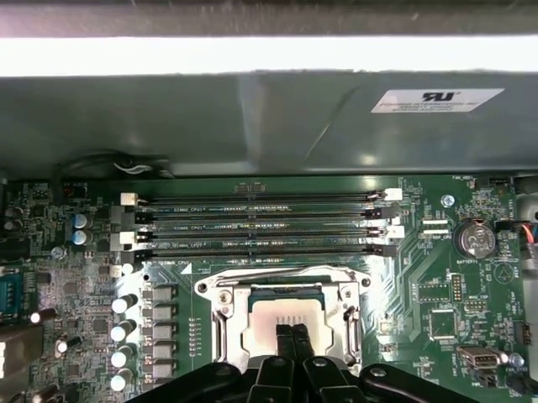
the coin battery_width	2.4 cm
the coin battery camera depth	19.2 cm
